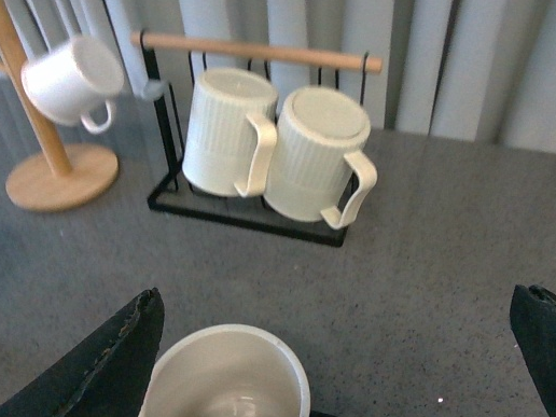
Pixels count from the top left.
Could you estimate how far the cup at x=222, y=395 is from the camera, in inches?
Answer:
12.2 inches
Depth reading at the spot at pixel x=15, y=167, in inches?
Answer:
22.7 inches
From the spot at pixel x=528, y=163, how far is the spot at pixel x=206, y=391, in inches?
Answer:
19.8 inches
